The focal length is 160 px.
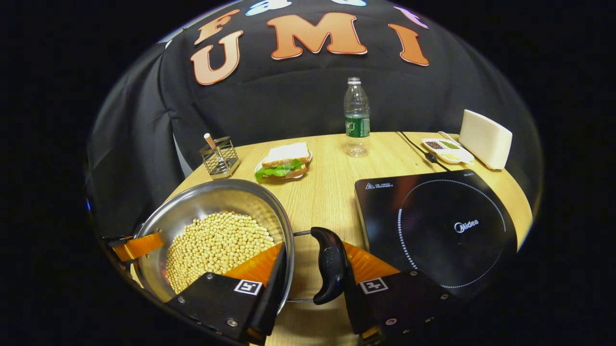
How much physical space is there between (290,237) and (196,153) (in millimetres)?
848

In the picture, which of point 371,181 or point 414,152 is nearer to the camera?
point 371,181

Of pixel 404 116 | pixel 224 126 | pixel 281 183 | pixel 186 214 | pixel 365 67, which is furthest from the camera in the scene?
pixel 224 126

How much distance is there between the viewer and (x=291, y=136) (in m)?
0.68

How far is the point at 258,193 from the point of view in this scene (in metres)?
0.20

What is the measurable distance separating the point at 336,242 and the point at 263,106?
661 millimetres

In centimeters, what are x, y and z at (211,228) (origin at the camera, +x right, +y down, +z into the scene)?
(-16.9, 10.2, 21.6)

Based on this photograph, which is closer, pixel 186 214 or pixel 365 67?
pixel 186 214

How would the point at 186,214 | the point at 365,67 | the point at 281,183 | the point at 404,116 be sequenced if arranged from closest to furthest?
the point at 186,214 → the point at 281,183 → the point at 365,67 → the point at 404,116

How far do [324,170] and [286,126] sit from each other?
38.2 centimetres

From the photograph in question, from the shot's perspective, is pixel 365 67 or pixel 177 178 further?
pixel 177 178

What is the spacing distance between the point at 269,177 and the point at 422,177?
0.31m

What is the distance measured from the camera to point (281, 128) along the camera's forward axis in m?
0.66

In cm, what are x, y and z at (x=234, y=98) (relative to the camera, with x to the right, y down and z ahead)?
(-33.3, -40.4, 55.4)

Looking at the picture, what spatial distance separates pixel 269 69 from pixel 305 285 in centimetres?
74.5

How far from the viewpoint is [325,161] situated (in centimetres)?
41.6

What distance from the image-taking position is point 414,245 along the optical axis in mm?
123

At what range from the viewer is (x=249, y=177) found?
1.341ft

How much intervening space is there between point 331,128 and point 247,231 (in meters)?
0.58

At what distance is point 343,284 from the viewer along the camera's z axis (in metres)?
0.08

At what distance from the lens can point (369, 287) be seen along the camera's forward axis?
57 millimetres

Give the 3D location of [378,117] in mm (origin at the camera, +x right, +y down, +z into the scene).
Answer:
(302, -293, 576)

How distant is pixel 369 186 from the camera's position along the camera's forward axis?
8.90 inches
